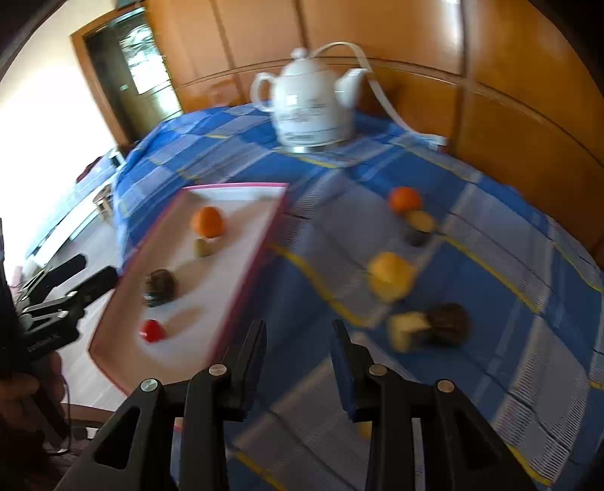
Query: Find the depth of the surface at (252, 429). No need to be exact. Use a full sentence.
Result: Seen from the camera, the surface at (252, 429) lies at a depth of 15 centimetres.
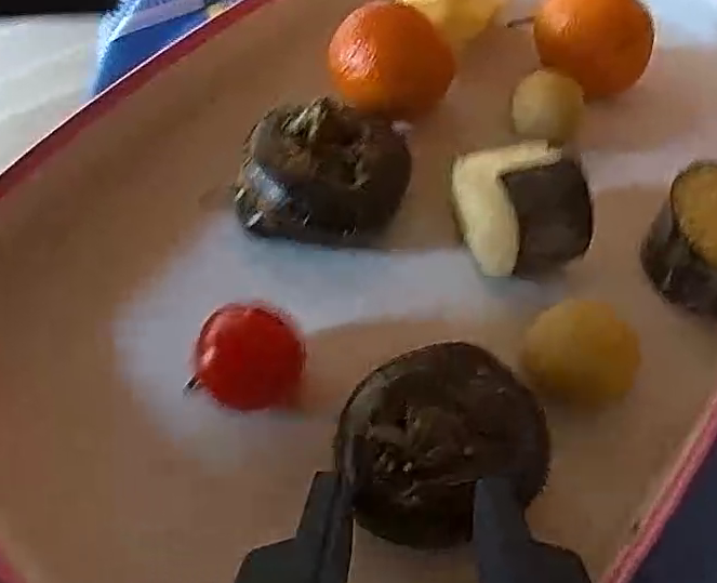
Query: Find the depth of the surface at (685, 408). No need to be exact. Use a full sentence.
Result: Seen from the camera, the surface at (685, 408) lies at a depth of 15 centimetres.
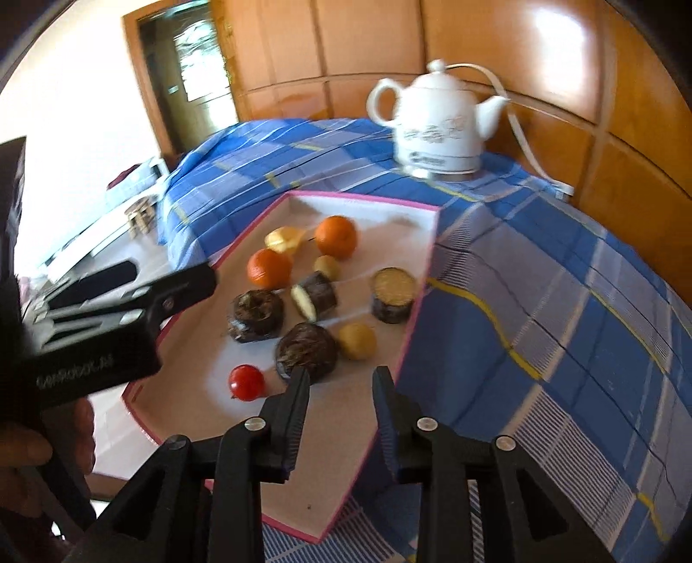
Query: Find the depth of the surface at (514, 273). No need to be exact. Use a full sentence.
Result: Seen from the camera, the surface at (514, 273) lies at a depth of 22 centimetres.
